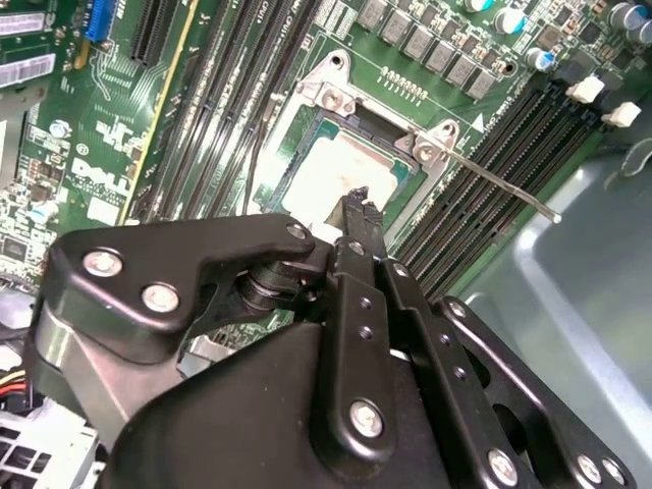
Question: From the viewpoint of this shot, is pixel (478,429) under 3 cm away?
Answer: no

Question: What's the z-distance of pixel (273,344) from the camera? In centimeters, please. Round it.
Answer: 8 cm

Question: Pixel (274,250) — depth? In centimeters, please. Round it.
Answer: 11 cm

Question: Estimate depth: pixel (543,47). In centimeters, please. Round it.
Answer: 16 cm

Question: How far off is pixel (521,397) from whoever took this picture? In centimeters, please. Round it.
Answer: 10 cm

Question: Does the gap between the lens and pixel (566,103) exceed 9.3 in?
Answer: no

